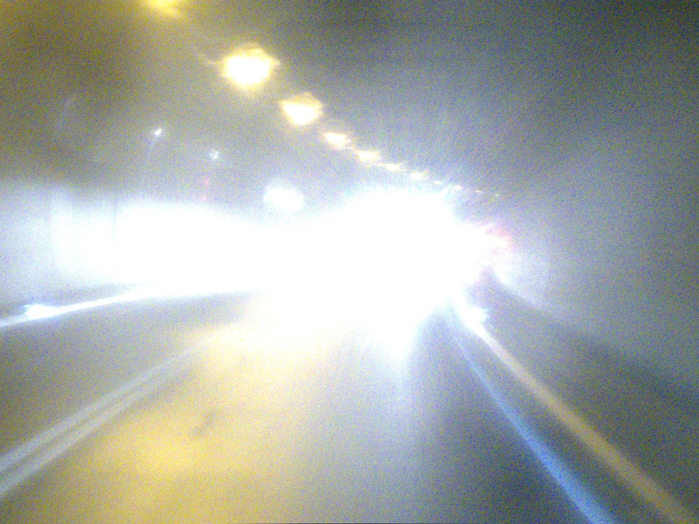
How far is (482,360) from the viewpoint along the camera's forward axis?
1828 cm

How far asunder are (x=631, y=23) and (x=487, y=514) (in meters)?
8.86

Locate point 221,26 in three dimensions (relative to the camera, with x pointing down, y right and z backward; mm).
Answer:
(-3805, -2079, -24361)

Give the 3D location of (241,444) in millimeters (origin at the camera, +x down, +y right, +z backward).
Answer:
(1334, -796, -11001)

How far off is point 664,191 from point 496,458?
19.9 ft

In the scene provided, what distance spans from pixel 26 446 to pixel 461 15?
49.9 ft

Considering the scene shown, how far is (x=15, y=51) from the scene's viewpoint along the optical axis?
26.5 meters

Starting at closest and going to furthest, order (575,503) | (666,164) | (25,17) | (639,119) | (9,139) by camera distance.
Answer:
(575,503) → (666,164) → (639,119) → (25,17) → (9,139)

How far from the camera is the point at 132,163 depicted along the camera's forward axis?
3964cm

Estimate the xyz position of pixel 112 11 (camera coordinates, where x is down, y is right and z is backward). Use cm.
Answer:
(-378, -359, -2266)

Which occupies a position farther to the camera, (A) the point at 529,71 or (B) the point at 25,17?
(A) the point at 529,71

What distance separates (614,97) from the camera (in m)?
18.6

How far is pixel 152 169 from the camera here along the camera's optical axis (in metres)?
42.5

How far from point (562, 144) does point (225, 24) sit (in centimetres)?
593

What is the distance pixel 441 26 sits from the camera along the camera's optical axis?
25240mm

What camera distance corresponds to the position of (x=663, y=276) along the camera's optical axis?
15269 millimetres

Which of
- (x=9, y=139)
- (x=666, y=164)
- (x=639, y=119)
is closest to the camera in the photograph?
(x=666, y=164)

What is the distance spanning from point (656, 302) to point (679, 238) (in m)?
0.90

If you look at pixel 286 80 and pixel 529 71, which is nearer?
pixel 529 71

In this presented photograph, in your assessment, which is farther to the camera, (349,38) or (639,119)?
(349,38)

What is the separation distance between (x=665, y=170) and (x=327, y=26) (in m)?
11.1

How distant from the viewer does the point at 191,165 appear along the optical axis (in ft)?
158

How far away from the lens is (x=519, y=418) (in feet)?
40.8
